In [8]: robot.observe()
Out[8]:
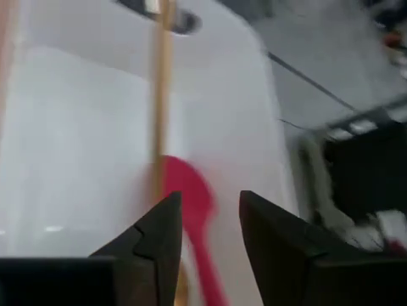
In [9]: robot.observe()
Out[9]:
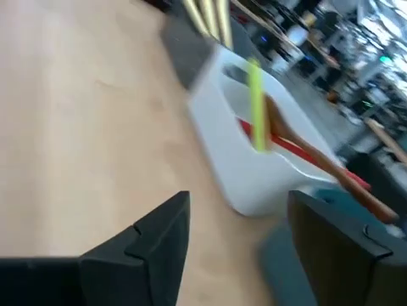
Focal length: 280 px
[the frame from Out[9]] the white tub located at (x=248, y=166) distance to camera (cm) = 26
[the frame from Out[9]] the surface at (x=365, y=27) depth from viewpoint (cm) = 428
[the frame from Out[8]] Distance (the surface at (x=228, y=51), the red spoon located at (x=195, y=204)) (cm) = 10
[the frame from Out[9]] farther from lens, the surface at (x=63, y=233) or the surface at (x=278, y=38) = surface at (x=278, y=38)
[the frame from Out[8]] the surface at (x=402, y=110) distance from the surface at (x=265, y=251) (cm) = 253
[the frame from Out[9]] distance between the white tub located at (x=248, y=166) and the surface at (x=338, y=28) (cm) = 522
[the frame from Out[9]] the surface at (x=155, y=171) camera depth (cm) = 25
